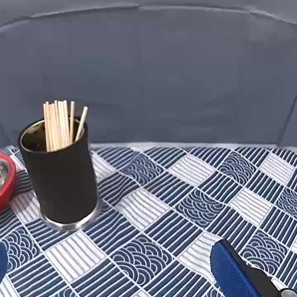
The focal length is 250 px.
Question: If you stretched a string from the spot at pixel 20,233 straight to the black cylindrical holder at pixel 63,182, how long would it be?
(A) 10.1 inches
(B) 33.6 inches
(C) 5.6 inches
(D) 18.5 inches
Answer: (C) 5.6 inches

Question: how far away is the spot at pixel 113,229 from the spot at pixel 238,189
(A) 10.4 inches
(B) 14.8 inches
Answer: (A) 10.4 inches

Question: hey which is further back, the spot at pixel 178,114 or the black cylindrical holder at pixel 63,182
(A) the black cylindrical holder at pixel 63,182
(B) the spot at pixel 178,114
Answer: (B) the spot at pixel 178,114

